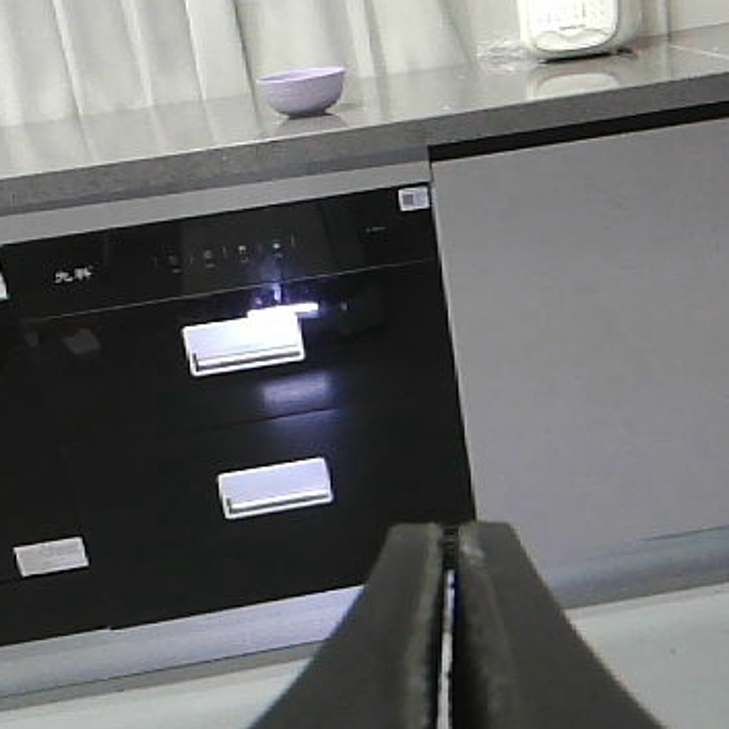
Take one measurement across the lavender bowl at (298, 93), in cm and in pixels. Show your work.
Real size ≈ 11.7 cm
Edge pixels: (264, 98), (344, 88)
Size in pixels = sqrt((344 - 264)^2 + (98 - 88)^2) = 81 px
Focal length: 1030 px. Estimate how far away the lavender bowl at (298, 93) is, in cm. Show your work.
Depth = focal length * real size / size in pixels = 1030 * 11.7 / 81 = 148.8 cm
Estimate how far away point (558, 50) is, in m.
1.73
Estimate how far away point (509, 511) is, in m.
1.61
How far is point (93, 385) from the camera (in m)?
1.47
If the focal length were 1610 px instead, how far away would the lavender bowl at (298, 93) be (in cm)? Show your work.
Depth = focal length * real size / size in pixels = 1610 * 11.7 / 81 = 232.6 cm
